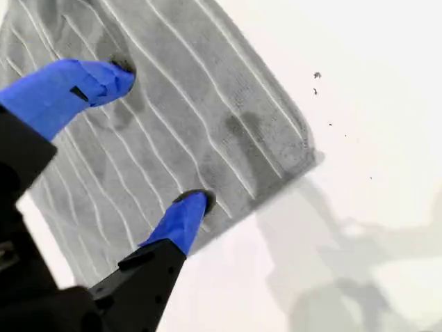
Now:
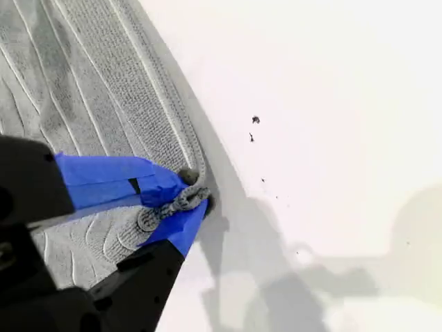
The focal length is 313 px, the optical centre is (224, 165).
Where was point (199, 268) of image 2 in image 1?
[285, 229]
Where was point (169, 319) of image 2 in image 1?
[263, 282]
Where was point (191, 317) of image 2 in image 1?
[283, 275]
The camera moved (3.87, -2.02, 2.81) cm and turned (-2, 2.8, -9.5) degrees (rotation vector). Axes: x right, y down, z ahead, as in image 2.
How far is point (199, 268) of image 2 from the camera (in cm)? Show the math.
In image 1: (285, 229)
Lens distortion: small
With the camera's turn undone = (285, 229) rotated by (2, -2.8, 9.5) degrees = (259, 225)
Disparity in x = 259 − 199 = 60 px
Pixels from centre = 259 − 224 = 35 px
Depth = (focal length × move right − pixels from centre × move ahead) / disparity = (313 × 3.87 − 35 × 2.81) / 60 = (1211.31 − 98.35) / 60 = 1112.96 / 60 = 18.5 cm
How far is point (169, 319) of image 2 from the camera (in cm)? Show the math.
In image 1: (263, 282)
Lens distortion: small
With the camera's turn undone = (263, 282) rotated by (2, -2.8, 9.5) degrees = (229, 273)
Disparity in x = 229 − 169 = 60 px
Pixels from centre = 229 − 224 = 5 px
Depth = (focal length × move right − pixels from centre × move ahead) / disparity = (313 × 3.87 − 5 × 2.81) / 60 = (1211.31 − 14.05) / 60 = 1197.26 / 60 = 20.0 cm
